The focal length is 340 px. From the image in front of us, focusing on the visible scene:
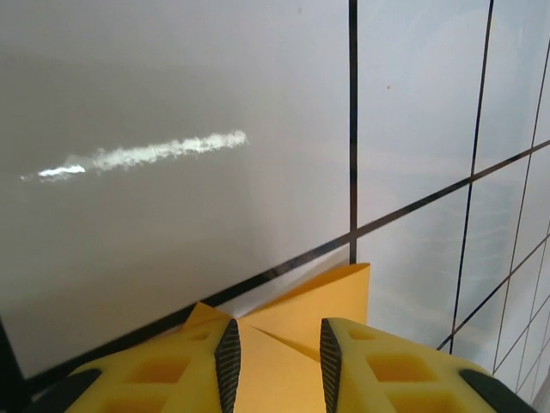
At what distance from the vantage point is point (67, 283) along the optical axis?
65mm

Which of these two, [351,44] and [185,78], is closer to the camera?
[185,78]

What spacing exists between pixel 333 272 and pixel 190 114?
7.3cm

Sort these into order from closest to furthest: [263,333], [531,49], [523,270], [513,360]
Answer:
[263,333]
[531,49]
[523,270]
[513,360]

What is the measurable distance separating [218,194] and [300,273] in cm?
4.1

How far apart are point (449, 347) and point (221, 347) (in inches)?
7.58

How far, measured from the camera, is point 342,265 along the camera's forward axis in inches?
4.76

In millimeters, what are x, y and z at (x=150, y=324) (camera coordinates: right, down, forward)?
(-28, 27, 78)

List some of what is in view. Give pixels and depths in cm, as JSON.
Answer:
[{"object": "paper plane", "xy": [301, 310], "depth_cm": 10.8}]

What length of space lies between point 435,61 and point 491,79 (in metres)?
0.061

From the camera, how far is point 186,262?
8.1cm

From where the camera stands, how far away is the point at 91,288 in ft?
0.223

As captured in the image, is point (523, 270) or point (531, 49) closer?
point (531, 49)

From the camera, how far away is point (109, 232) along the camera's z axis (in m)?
0.068

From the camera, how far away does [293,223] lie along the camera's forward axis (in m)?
0.101

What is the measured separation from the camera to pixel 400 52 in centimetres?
11.7

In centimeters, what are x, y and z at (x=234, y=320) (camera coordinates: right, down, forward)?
(-1.0, 2.9, 8.8)

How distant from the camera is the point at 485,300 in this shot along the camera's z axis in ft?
0.790
